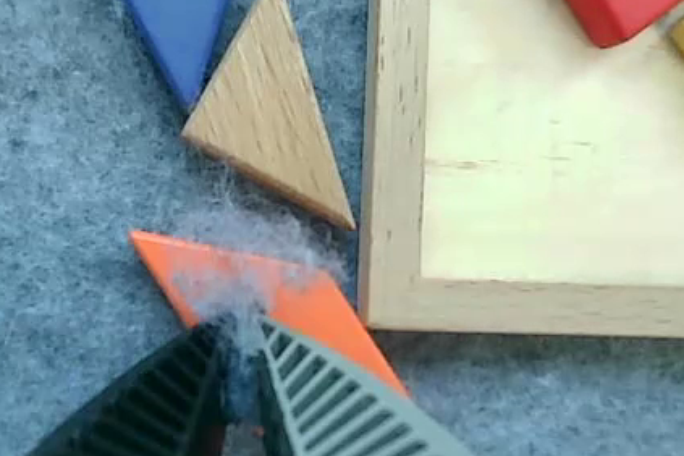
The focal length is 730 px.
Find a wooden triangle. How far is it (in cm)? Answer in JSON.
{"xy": [275, 114], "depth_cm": 12.5}
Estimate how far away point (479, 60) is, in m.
0.138
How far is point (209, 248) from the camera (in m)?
0.126
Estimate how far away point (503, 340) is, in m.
0.138
